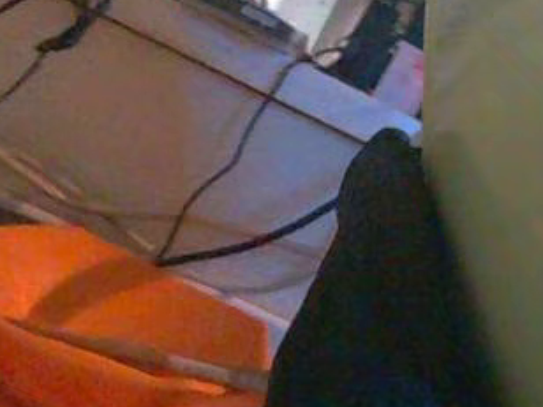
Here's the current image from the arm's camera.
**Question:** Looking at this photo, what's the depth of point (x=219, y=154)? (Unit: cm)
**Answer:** 59 centimeters from the camera.

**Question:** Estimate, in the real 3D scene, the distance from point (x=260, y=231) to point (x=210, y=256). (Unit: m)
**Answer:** Somewhere around 0.05 meters.

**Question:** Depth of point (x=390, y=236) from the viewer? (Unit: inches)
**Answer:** Close to 3 inches.

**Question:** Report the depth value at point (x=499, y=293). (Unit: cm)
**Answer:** About 6 centimeters.

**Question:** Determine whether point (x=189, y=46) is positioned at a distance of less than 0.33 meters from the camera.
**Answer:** No.

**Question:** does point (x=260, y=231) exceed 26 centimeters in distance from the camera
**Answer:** Yes.

